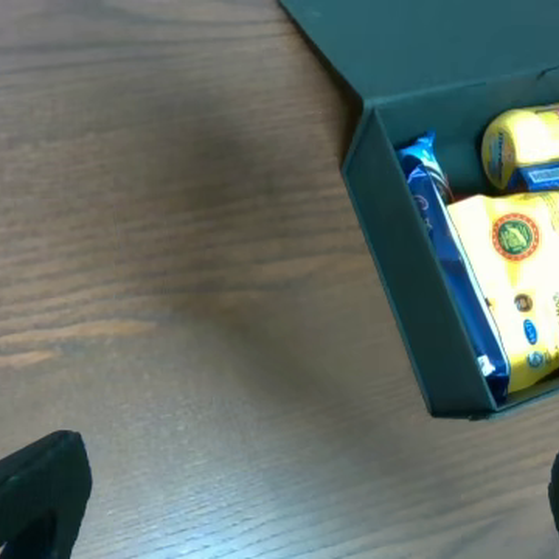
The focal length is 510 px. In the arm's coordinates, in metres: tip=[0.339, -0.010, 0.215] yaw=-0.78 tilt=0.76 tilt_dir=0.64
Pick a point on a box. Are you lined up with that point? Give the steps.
Box: at (441, 61)
Where the gripper would land, going straight down: (262, 440)
Offset right in the picture ≈ 0.100 m
Offset up in the picture ≈ 0.229 m
Picture right, in the arm's axes = (cos(yaw), sin(yaw)) = (cos(-0.78), sin(-0.78)) = (0.711, -0.703)
Picture up, in the arm's axes = (-sin(yaw), cos(yaw)) = (0.703, 0.711)
Move = offset right * picture right + offset up * picture up = 0.100 * (0.711, -0.703) + 0.229 * (0.703, 0.711) = (0.232, 0.093) m
Goal = tip + move = (0.339, -0.010) + (0.232, 0.093) = (0.571, 0.083) m
Length of the move = sqrt(0.232^2 + 0.093^2) = 0.250 m
Lined up (within 0.02 m)? 0.250 >= 0.02, so no
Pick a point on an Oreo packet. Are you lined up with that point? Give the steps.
Oreo packet: at (427, 184)
Where the gripper would land, going straight down: (262, 440)
Offset right in the picture ≈ 0.086 m
Offset up in the picture ≈ 0.144 m
Picture right, in the arm's axes = (cos(yaw), sin(yaw)) = (cos(-0.78), sin(-0.78)) = (0.711, -0.703)
Picture up, in the arm's axes = (-sin(yaw), cos(yaw)) = (0.703, 0.711)
Move = offset right * picture right + offset up * picture up = 0.086 * (0.711, -0.703) + 0.144 * (0.703, 0.711) = (0.162, 0.042) m
Goal = tip + move = (0.339, -0.010) + (0.162, 0.042) = (0.501, 0.032) m
Length of the move = sqrt(0.162^2 + 0.042^2) = 0.167 m
Lined up (within 0.02 m)? 0.167 >= 0.02, so no
